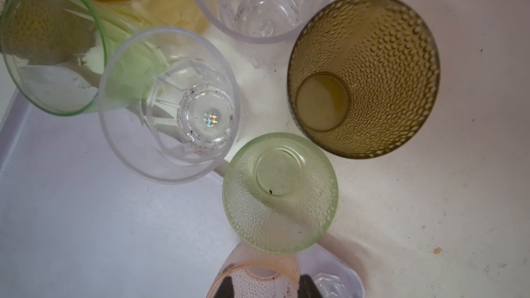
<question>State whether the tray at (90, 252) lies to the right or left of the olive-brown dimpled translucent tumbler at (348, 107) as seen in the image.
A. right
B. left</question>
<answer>B</answer>
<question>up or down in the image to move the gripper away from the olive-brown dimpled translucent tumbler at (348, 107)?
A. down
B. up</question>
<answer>A</answer>
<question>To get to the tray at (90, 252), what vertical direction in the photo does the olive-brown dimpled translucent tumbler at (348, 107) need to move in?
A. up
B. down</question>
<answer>B</answer>
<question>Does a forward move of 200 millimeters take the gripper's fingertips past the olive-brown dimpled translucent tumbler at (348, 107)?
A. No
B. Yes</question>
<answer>B</answer>
